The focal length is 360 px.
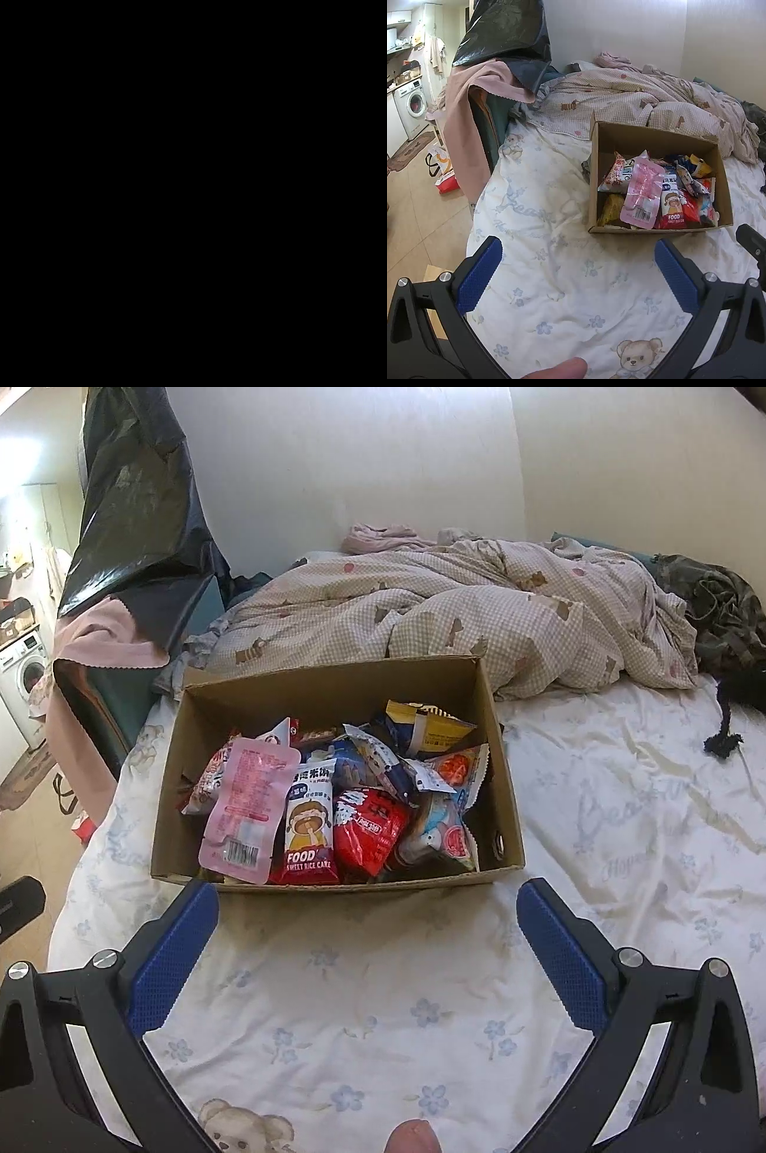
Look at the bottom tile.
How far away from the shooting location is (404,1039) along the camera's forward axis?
20.5 cm

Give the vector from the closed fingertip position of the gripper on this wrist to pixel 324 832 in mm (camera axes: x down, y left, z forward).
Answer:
(4, 36, 117)

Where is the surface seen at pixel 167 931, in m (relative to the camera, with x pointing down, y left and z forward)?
(0.042, 0.055, 0.074)

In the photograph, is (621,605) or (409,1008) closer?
(409,1008)

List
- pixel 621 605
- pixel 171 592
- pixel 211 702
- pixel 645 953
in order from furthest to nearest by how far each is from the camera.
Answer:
pixel 171 592 → pixel 621 605 → pixel 211 702 → pixel 645 953

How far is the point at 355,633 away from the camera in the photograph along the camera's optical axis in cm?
58.0

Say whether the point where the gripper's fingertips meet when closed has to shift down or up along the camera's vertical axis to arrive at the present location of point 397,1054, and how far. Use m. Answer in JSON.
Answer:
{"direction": "down", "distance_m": 0.157}

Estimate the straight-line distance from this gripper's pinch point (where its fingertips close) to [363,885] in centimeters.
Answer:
10.6

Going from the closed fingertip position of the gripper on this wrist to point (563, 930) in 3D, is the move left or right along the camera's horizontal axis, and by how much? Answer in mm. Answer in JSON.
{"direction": "right", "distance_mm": 51}

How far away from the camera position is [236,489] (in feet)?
3.896

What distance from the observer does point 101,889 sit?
311mm

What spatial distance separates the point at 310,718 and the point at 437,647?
0.244 m

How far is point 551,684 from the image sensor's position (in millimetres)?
552

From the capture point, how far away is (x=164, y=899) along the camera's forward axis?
0.305 metres

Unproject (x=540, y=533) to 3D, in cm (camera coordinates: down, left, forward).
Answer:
(-119.2, -80.4, 141.3)

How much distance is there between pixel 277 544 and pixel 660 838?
1.750 metres

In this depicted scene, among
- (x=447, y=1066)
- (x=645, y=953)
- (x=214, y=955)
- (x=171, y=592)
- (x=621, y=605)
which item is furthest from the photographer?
(x=171, y=592)

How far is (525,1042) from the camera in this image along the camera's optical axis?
0.615 ft

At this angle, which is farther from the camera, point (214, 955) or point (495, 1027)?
point (214, 955)

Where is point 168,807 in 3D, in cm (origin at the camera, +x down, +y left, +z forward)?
(3.1, 18.1, 26.8)

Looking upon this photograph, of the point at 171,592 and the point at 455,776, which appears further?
the point at 171,592

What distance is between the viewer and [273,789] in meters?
0.270

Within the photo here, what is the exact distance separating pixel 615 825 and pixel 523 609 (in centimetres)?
32.7

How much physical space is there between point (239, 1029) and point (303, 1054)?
55 mm

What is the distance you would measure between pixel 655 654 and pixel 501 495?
4.657 ft

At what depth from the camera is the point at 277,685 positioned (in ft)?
1.045
